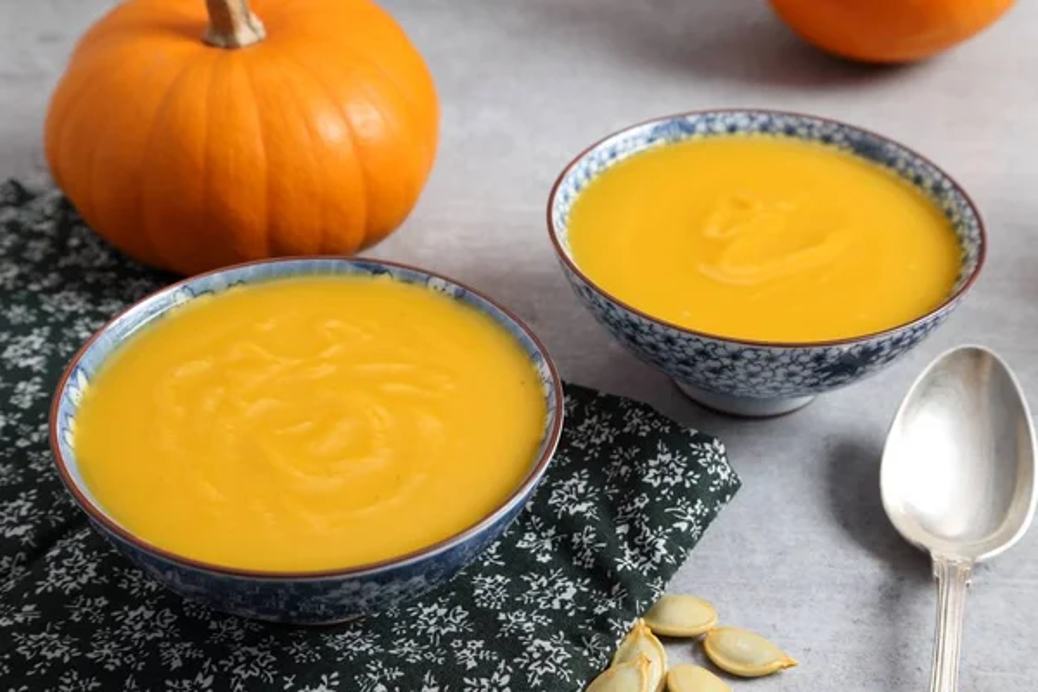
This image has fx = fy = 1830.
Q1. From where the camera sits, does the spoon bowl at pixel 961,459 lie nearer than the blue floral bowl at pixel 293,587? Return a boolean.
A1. False

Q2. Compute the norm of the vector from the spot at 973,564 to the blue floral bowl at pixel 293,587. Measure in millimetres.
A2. I get 208 millimetres.

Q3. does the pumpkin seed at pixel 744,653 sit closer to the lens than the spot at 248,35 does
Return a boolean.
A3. True

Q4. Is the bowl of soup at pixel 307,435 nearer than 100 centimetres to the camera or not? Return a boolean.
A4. True

